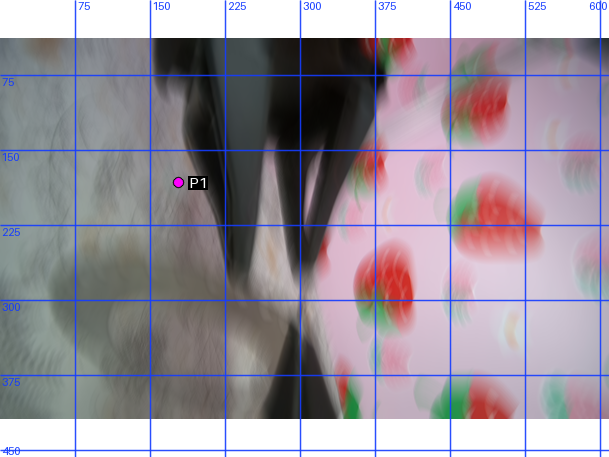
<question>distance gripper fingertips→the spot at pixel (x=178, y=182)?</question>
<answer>34.4 cm</answer>
